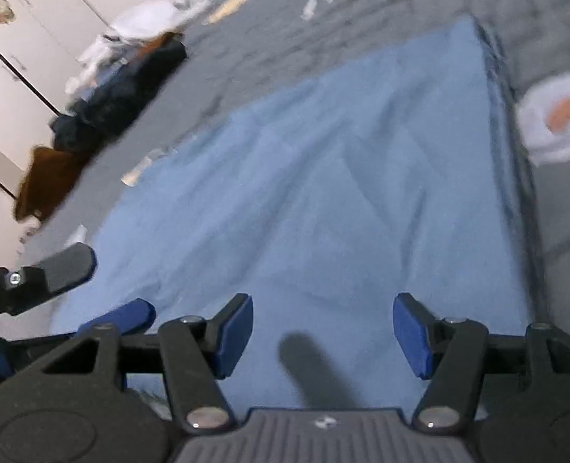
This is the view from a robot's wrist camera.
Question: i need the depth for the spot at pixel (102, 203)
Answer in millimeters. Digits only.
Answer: 513

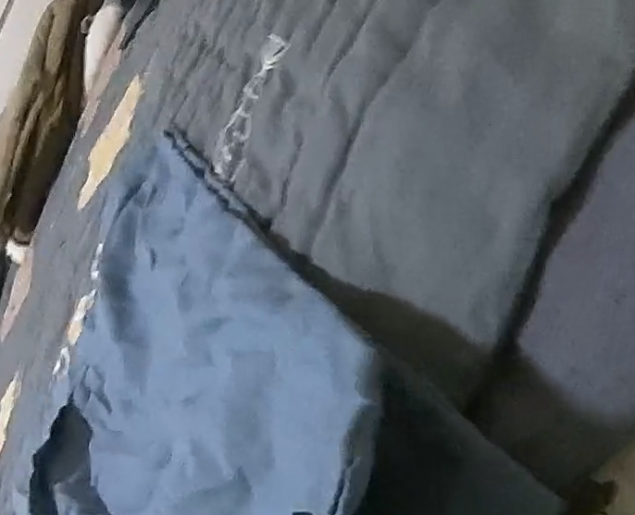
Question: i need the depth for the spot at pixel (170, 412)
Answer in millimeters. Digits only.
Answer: 340

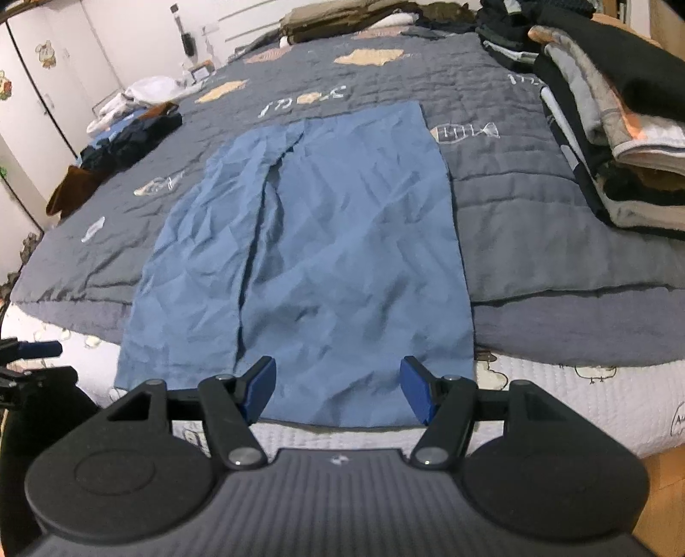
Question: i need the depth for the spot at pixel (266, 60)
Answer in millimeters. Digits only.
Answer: 1125

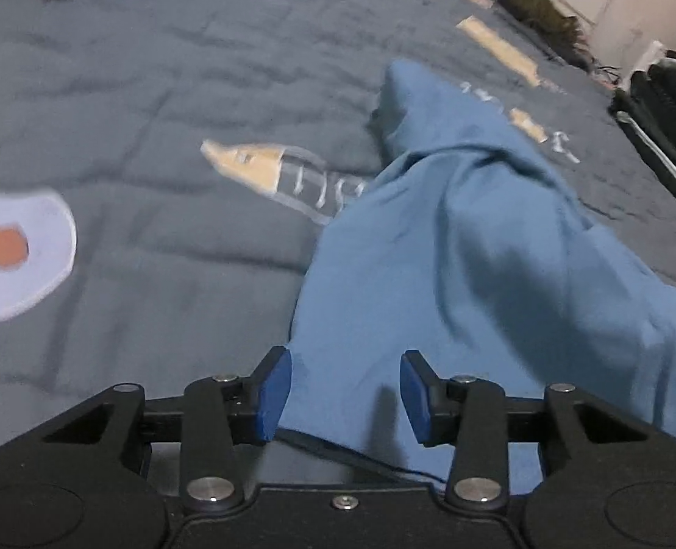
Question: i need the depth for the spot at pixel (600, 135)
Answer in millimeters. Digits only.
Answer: 710

